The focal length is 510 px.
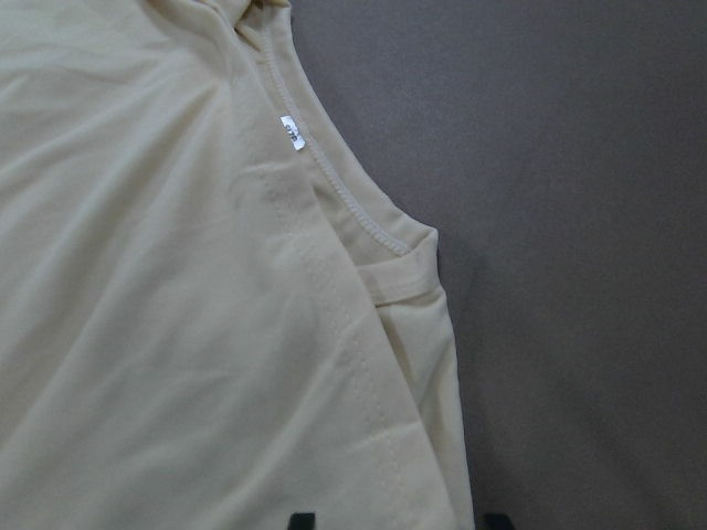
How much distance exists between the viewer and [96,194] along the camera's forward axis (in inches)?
9.87

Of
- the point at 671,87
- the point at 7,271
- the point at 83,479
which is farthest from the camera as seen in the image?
the point at 671,87

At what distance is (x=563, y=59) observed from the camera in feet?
0.92

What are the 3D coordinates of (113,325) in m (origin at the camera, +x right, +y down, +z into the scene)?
(-0.110, 0.028, 0.233)

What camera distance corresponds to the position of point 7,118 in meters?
0.26

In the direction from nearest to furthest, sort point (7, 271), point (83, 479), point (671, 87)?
point (83, 479)
point (7, 271)
point (671, 87)

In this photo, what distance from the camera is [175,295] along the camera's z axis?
23.8 centimetres

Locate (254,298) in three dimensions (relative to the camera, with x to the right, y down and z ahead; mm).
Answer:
(-47, 17, 238)

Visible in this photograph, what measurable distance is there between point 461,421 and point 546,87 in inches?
7.18

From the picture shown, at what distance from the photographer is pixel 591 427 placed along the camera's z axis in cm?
22.1

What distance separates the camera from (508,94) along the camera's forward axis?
0.28 meters

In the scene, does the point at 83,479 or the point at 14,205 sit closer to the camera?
the point at 83,479

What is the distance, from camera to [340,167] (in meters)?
0.27

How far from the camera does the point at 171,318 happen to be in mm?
235

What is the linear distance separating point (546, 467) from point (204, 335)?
0.16 m

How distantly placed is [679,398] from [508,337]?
7.4 cm

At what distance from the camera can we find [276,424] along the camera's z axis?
0.727ft

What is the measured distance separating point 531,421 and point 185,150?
0.21 m

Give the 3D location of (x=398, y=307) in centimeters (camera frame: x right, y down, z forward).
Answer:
(2.1, 2.1, 24.3)

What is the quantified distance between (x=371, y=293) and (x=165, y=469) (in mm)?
119

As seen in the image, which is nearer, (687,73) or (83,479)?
(83,479)

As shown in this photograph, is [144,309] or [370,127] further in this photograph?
[370,127]

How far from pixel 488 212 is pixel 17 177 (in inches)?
9.29
